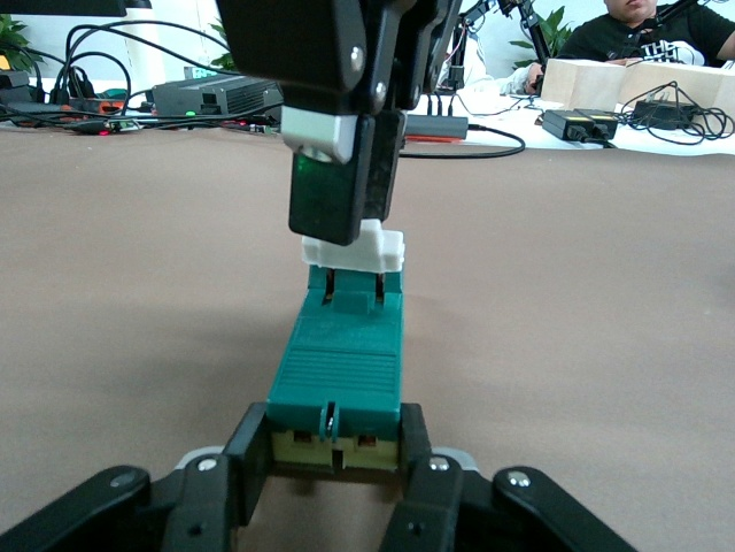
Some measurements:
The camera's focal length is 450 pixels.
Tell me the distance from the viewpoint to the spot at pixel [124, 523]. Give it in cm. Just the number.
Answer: 10
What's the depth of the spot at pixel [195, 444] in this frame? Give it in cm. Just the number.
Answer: 16
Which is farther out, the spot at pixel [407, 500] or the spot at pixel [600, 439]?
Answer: spot at pixel [600, 439]
